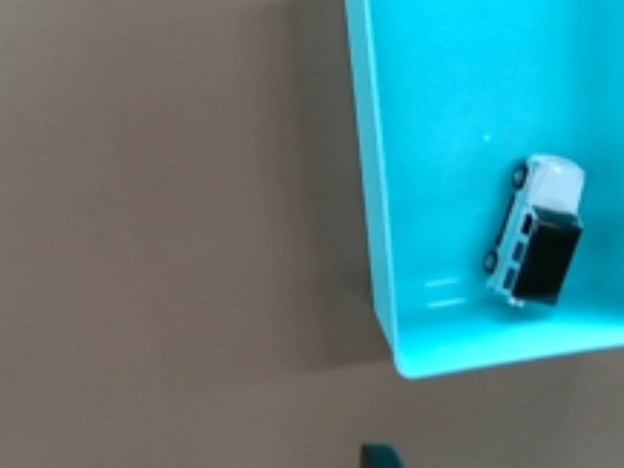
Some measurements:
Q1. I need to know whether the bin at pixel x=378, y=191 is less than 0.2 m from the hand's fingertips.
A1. no

